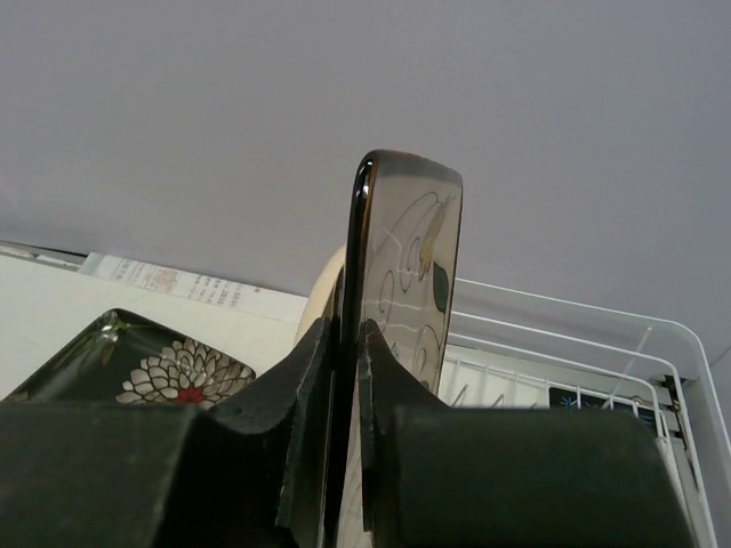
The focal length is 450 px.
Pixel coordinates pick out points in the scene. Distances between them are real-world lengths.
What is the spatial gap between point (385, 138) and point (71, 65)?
0.288 m

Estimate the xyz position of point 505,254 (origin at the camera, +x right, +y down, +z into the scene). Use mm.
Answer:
(132, -25, 424)

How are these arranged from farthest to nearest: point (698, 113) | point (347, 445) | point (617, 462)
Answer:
point (698, 113) > point (347, 445) > point (617, 462)

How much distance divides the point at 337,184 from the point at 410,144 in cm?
8.3

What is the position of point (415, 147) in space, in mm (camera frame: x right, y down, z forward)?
(41, -110, 371)

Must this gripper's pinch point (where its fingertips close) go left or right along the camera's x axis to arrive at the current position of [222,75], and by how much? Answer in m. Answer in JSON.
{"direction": "left", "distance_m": 0.112}

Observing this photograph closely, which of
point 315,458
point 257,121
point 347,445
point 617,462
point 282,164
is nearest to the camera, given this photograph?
point 617,462

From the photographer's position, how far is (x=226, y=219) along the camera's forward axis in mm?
488

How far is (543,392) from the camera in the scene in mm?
456

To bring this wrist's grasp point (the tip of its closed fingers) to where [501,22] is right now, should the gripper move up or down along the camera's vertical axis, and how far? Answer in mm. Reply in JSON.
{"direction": "up", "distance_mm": 186}

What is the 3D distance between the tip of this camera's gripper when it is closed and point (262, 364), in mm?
339

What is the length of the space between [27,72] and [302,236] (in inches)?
11.49

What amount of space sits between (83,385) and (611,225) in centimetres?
50.3

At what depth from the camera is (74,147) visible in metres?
0.463

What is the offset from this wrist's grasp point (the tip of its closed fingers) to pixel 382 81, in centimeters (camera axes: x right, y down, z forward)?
(1.9, -16.7, 18.8)

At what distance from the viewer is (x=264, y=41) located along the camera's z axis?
1.106 ft

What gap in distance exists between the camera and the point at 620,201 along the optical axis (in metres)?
0.358

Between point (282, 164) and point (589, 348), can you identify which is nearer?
point (282, 164)

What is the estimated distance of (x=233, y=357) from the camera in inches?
18.45

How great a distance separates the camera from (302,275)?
0.524 m

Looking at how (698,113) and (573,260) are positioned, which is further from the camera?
(573,260)

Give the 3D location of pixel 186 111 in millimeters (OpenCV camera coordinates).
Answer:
(-161, -152, 399)

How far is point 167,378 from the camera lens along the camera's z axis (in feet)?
1.430

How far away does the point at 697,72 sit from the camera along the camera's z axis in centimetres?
28.3

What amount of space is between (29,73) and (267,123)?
9.16 inches

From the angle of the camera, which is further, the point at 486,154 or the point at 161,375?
the point at 161,375
